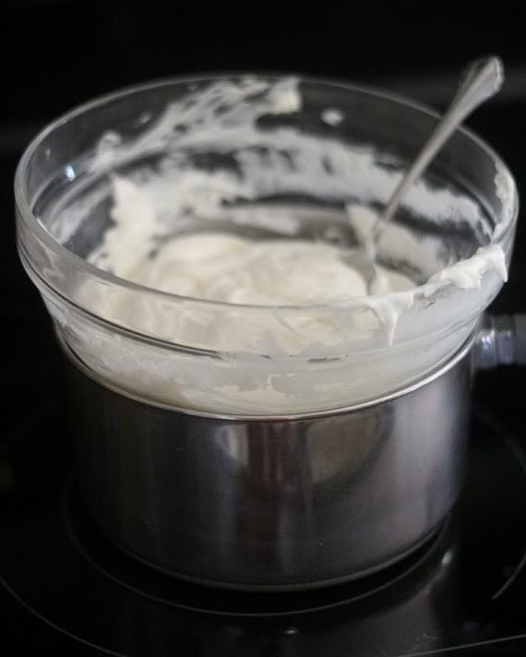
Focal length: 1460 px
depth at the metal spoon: 614 millimeters
